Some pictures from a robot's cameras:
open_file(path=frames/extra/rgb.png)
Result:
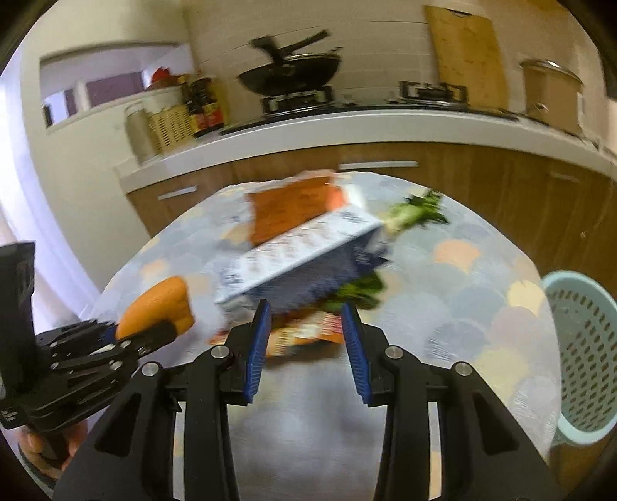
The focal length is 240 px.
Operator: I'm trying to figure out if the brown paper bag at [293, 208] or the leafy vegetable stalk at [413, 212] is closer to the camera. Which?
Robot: the brown paper bag
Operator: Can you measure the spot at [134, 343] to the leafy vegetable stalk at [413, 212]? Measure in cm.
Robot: 29.2 cm
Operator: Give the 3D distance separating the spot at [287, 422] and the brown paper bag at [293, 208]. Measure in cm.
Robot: 16.6 cm
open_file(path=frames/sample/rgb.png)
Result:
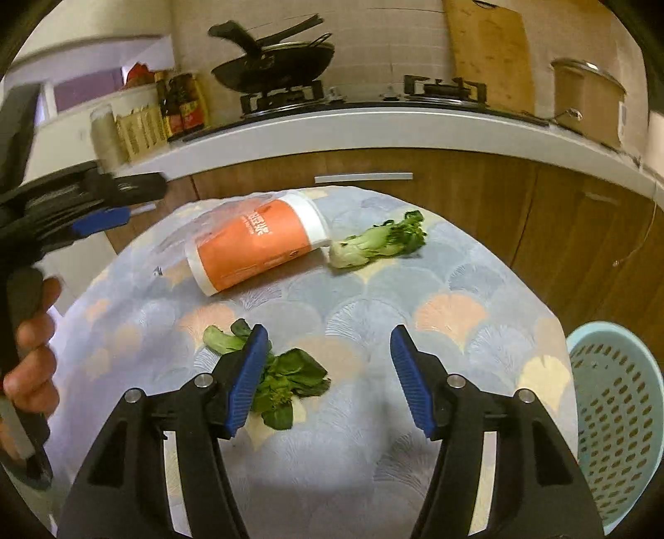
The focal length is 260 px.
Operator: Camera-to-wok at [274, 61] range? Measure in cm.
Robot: 38.3 cm
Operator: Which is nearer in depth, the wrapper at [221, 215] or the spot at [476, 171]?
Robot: the wrapper at [221, 215]
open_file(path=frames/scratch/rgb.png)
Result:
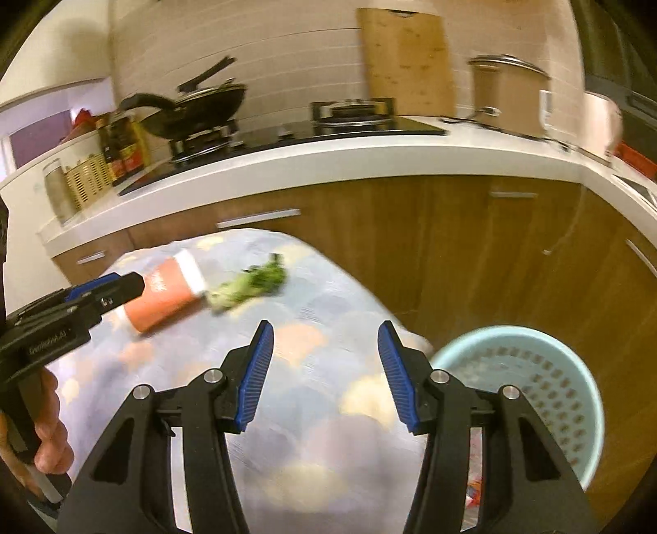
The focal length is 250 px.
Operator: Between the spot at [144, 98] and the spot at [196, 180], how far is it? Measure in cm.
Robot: 19.4 cm
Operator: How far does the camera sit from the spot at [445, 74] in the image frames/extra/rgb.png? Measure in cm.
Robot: 58.7 cm
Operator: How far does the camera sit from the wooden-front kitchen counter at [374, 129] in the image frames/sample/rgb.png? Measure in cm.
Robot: 30.2 cm
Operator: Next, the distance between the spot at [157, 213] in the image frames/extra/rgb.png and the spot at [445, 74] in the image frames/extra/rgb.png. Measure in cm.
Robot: 110.4 cm
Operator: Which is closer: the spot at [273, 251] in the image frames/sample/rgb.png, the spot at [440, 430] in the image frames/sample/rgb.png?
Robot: the spot at [440, 430] in the image frames/sample/rgb.png
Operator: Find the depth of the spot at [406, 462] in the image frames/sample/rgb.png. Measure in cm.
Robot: 10.6 cm
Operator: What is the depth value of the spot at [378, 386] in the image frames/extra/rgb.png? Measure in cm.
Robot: 6.2 cm
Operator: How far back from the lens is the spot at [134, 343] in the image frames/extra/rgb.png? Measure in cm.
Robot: 12.2 cm
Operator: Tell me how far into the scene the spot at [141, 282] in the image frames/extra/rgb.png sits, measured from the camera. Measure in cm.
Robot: 27.6 cm
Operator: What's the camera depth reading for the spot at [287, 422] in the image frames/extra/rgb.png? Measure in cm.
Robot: 13.0 cm
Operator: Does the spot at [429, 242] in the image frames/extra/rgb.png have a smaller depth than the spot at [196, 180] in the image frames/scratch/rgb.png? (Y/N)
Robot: Y
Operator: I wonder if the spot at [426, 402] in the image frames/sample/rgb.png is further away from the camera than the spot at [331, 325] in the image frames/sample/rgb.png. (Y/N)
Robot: N
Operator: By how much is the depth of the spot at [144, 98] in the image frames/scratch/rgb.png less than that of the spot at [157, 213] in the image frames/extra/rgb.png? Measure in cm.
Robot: 32.1 cm
